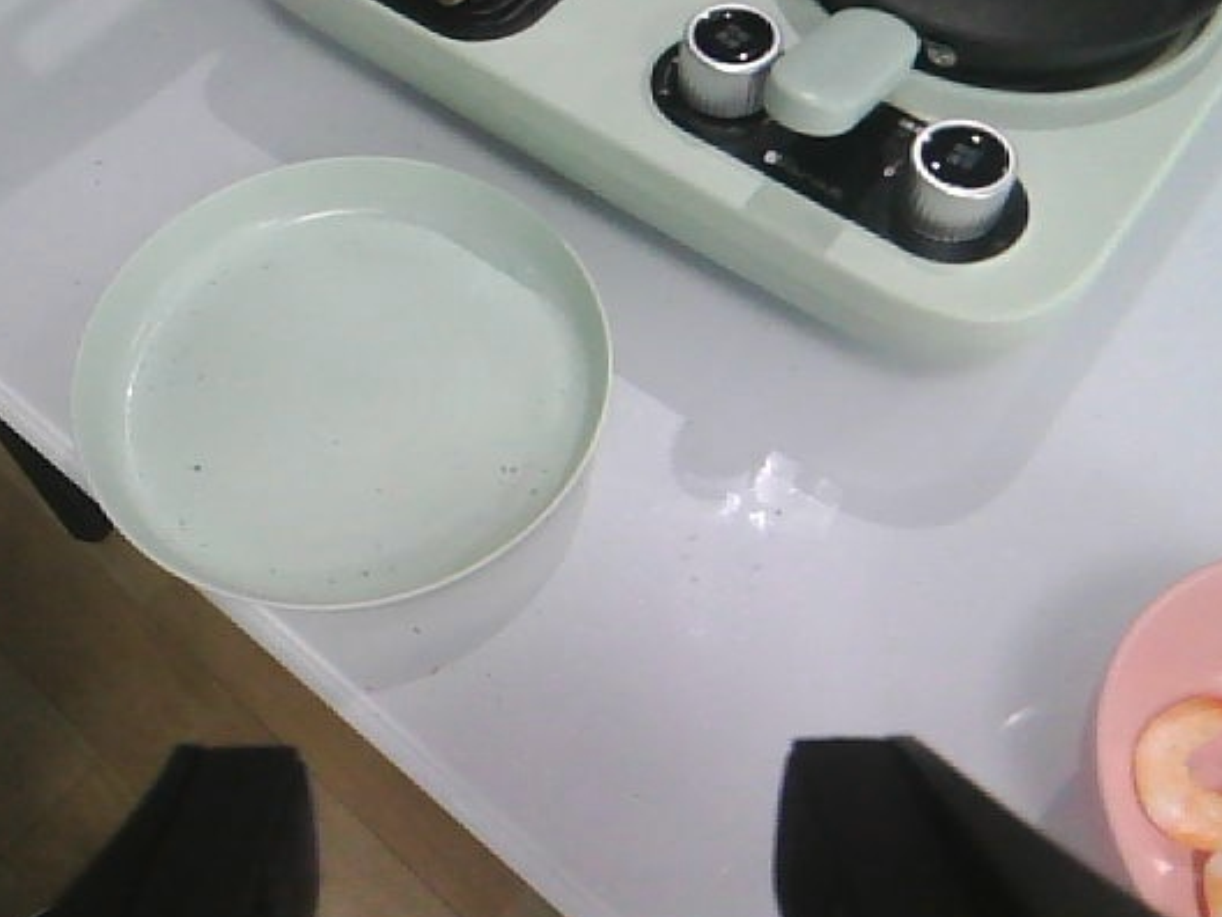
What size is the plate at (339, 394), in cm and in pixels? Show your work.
Real size ≈ 18.3 cm
Edge pixels: (87, 468), (596, 298)
Size in pixels = √((596 − 87)² + (468 − 298)²) = 537 px
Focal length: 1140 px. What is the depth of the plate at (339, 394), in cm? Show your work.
Depth = focal length × real size / size in pixels = 1140 × 18.3 / 537 = 38.8 cm
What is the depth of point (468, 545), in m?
0.38
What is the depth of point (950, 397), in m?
0.41
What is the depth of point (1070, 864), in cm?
8.5
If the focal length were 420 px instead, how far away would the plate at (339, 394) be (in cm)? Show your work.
Depth = focal length × real size / size in pixels = 420 × 18.3 / 537 = 14.3 cm
